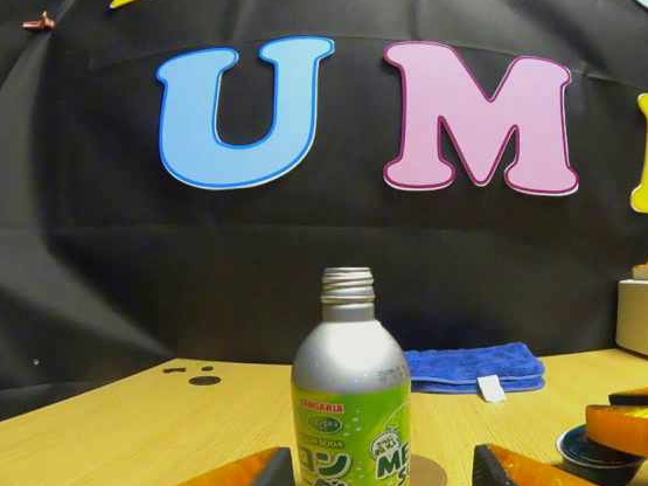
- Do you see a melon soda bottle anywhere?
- Yes.
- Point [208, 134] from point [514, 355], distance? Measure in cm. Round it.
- Around 67 cm.
